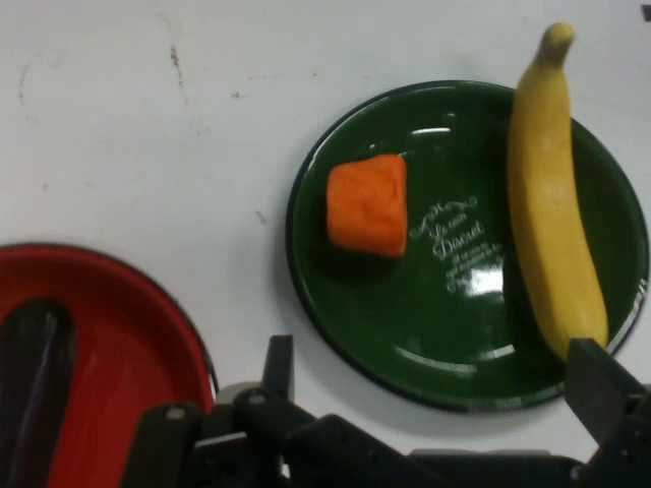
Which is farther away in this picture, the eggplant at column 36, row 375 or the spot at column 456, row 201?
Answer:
spot at column 456, row 201
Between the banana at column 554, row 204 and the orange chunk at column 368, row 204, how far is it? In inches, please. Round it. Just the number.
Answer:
4
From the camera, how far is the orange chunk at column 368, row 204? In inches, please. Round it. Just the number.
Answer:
14
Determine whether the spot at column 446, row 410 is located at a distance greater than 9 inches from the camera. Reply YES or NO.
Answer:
YES.
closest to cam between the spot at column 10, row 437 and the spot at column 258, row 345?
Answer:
spot at column 10, row 437
